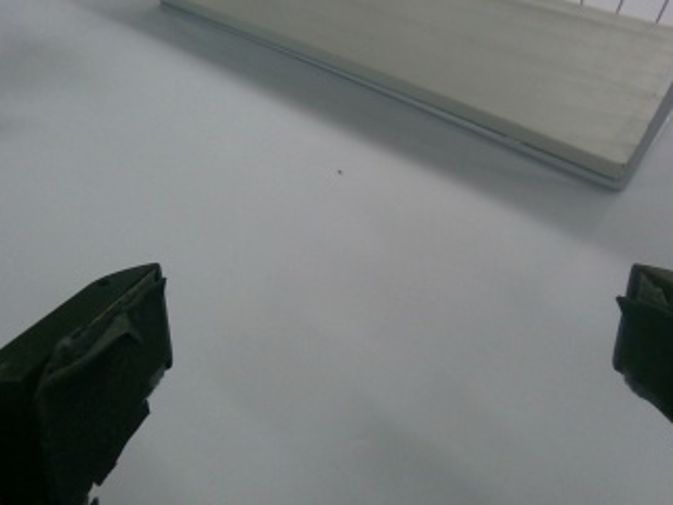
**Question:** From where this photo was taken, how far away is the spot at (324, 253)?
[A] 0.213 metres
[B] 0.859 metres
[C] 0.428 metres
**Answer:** [A] 0.213 metres

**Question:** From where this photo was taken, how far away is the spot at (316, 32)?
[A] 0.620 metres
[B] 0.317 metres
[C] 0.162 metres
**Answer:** [B] 0.317 metres

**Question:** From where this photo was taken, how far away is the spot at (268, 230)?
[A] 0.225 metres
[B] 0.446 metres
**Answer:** [A] 0.225 metres

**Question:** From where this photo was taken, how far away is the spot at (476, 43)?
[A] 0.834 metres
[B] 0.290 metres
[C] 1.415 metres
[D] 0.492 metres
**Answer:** [B] 0.290 metres

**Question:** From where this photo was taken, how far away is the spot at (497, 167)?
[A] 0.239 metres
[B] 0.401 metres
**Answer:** [A] 0.239 metres

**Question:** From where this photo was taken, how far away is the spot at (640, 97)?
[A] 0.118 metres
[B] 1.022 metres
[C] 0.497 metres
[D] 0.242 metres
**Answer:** [D] 0.242 metres

